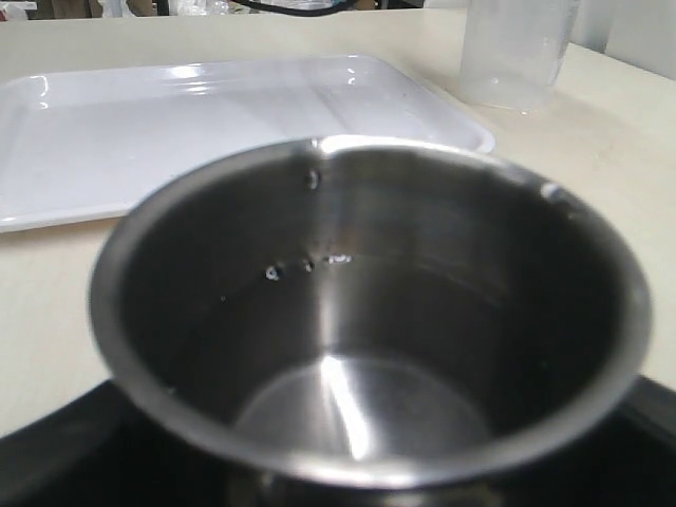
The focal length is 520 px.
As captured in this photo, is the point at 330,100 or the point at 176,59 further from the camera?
the point at 176,59

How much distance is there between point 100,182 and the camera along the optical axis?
261 mm

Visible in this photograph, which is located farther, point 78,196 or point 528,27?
point 528,27

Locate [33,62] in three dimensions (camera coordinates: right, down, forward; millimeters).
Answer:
(-240, -134, 415)

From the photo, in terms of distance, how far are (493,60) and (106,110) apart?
0.853ft

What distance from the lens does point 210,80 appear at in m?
0.382

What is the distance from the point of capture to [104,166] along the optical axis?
27.5 centimetres

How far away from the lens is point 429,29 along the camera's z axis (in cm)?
57.1

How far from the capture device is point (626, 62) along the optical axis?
489 millimetres

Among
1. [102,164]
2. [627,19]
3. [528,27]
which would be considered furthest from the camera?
[627,19]

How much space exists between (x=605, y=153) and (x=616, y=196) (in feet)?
0.186

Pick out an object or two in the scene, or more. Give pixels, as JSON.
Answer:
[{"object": "cup", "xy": [370, 297]}]

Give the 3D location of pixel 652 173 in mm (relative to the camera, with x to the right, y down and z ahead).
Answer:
(176, -33, 294)

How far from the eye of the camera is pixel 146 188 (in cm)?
25.8

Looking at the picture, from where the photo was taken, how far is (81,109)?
0.337 meters

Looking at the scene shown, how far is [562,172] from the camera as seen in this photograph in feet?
0.957

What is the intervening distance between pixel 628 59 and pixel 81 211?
48.7 centimetres

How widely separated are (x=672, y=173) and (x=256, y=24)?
424 millimetres
